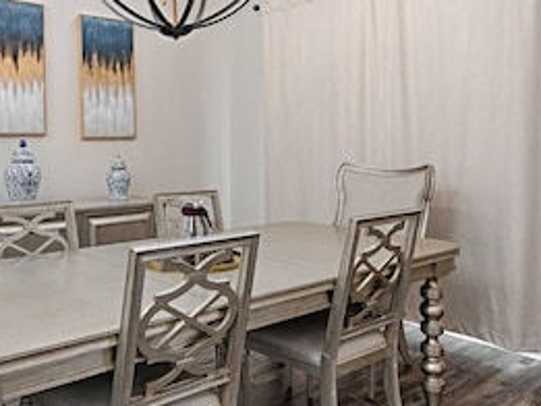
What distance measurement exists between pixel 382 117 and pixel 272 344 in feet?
6.55

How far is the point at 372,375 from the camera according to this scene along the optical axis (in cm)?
290

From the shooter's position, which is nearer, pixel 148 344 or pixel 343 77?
pixel 148 344

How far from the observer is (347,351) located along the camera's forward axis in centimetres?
224

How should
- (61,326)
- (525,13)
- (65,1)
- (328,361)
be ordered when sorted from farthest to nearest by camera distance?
1. (65,1)
2. (525,13)
3. (328,361)
4. (61,326)

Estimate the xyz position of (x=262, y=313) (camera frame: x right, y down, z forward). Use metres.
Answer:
(-0.04, 0.35, 1.89)

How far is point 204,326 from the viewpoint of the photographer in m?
1.61

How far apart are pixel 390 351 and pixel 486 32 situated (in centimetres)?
192

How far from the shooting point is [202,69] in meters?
4.82

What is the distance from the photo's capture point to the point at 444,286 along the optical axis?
146 inches

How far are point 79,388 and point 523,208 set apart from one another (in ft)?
8.25

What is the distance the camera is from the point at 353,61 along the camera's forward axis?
12.9ft

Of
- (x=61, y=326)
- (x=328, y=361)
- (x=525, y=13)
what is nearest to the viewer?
(x=61, y=326)

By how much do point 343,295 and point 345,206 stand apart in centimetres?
160

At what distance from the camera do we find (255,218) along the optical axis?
4880 mm

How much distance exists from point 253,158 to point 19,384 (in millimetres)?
3657

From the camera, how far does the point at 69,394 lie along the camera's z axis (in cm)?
170

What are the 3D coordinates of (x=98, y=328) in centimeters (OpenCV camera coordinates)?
(-45, 32, 146)

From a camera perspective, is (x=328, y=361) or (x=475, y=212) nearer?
(x=328, y=361)

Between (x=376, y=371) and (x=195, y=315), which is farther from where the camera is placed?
(x=376, y=371)

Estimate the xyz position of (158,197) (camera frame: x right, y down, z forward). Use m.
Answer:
(-0.56, -0.03, 2.75)

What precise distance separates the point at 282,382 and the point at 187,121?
245cm

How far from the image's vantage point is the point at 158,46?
4434 mm
